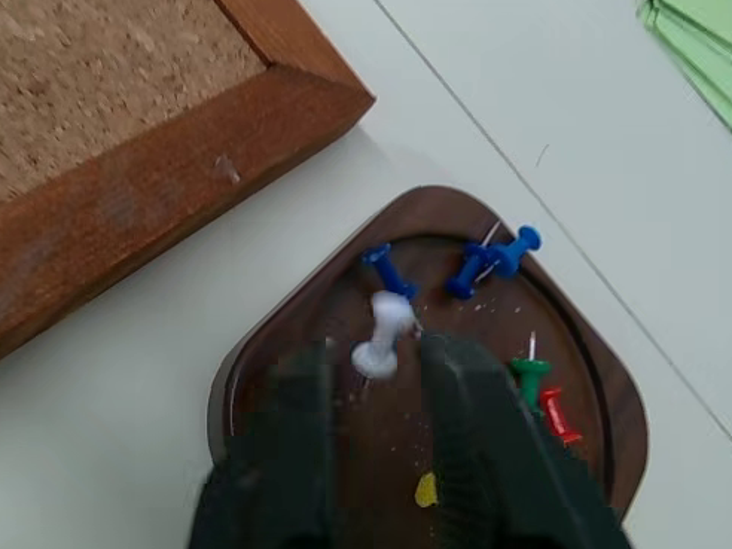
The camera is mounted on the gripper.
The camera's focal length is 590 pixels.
Work out whether point (x=238, y=162) or the small dark reddish-brown dish-shaped tray near (x=601, y=381) is the more distant one. Tell me briefly. -> The more distant is the small dark reddish-brown dish-shaped tray near (x=601, y=381).
Give me the depth of point (x=338, y=207). Tell me briefly. -> Roughly 15 centimetres.
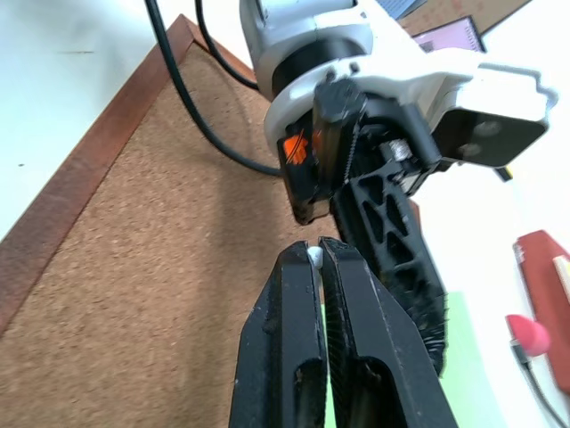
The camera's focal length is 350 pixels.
Work out whether point (x=220, y=205) or point (x=104, y=190) is the more distant one. Tell me briefly. -> The more distant is point (x=220, y=205).
Give me the depth of point (x=42, y=203). Tell me briefly. -> Roughly 14 centimetres.
